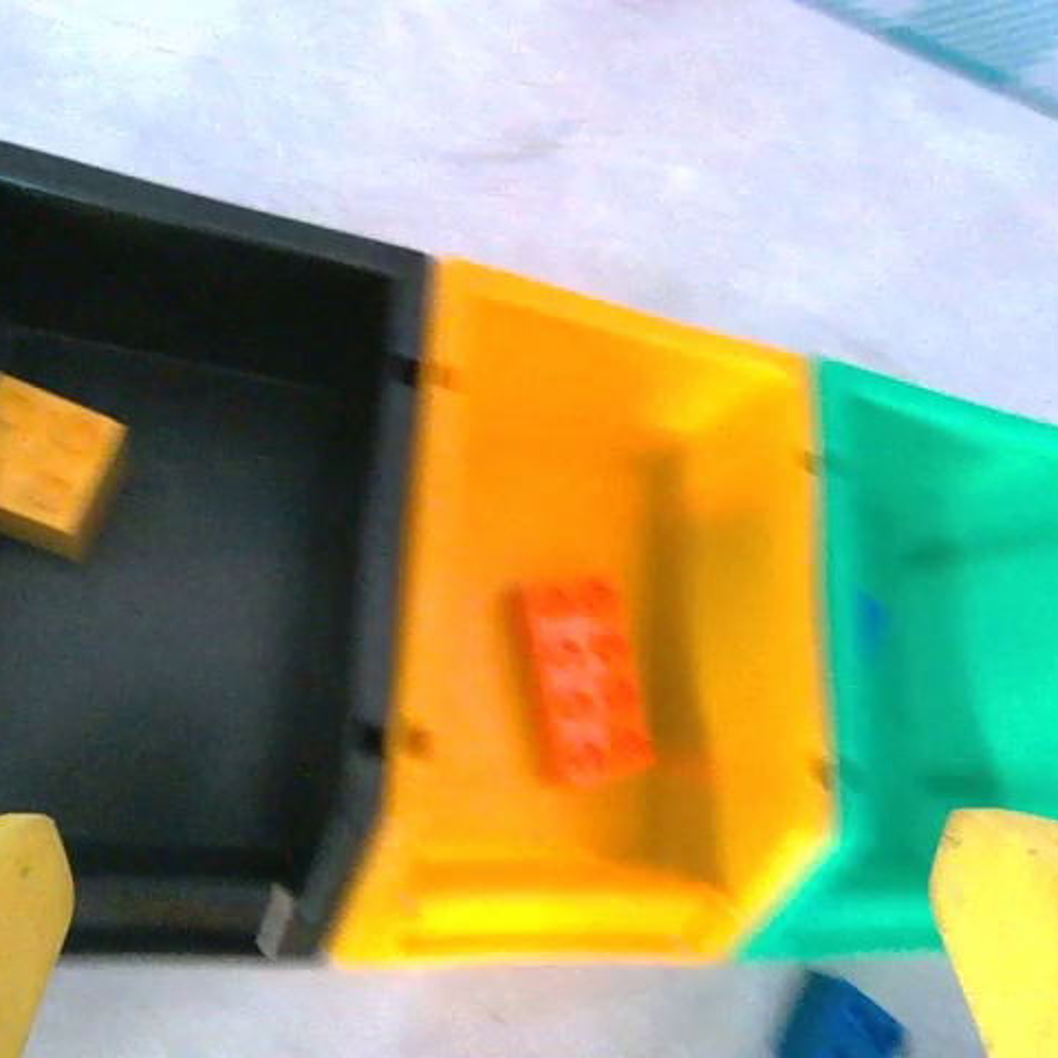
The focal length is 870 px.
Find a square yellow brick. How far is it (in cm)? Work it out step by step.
Position in the image: (27, 468)
Edges: (2, 531), (59, 397)
Apparent size = √((59 - 2)² + (531 - 397)²) = 146 px
Actual size ≈ 3.9 cm
Distance from the camera = focal length × actual size / apparent size = 870 × 3.9 / 146 = 23.2 cm
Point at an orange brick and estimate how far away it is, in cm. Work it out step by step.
Position in the image: (576, 622)
Edges: (573, 583), (603, 781)
Apparent size = √((603 - 573)² + (781 - 583)²) = 200 px
Actual size ≈ 6.2 cm
Distance from the camera = focal length × actual size / apparent size = 870 × 6.2 / 200 = 27.0 cm
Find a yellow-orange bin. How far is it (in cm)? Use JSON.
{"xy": [624, 446], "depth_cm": 31.0}
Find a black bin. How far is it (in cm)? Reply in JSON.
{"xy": [175, 695], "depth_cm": 24.8}
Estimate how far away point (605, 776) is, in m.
0.27
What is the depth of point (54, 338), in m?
0.26
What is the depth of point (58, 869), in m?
0.09
